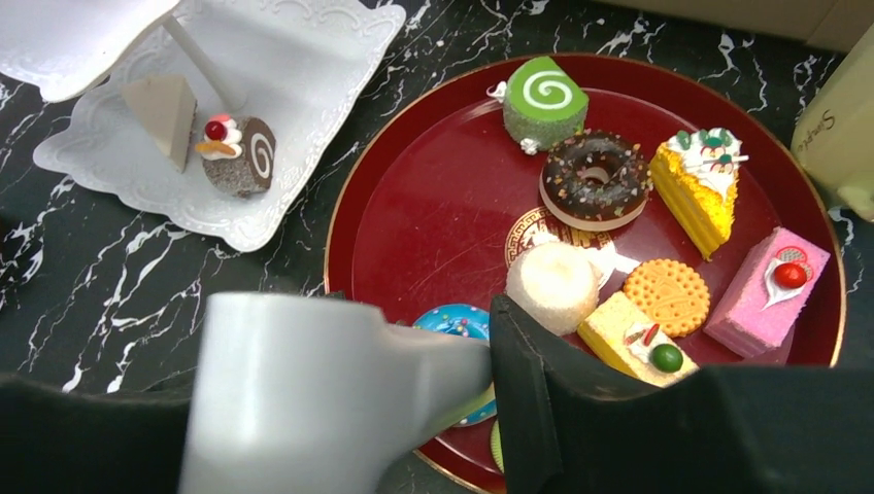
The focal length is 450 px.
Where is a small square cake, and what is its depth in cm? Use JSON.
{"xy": [753, 316], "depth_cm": 23.0}
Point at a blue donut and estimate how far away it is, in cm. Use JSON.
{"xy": [460, 319], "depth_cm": 25.1}
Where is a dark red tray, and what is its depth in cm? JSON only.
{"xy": [438, 198], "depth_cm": 32.3}
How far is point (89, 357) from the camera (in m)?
0.317
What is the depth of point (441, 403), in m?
0.090
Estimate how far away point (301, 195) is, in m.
0.345
